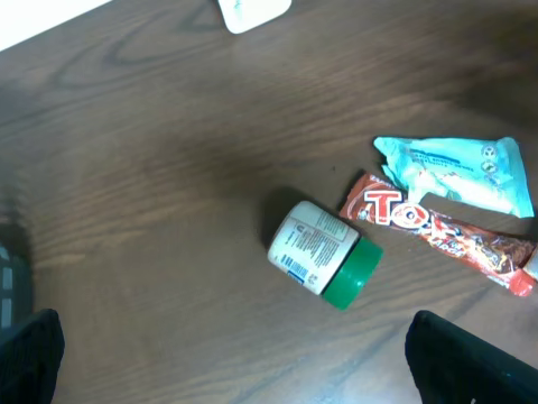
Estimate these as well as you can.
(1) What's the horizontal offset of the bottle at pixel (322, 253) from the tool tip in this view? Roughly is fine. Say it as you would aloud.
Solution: right seventy-four millimetres
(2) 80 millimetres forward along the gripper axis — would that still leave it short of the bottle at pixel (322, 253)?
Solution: yes
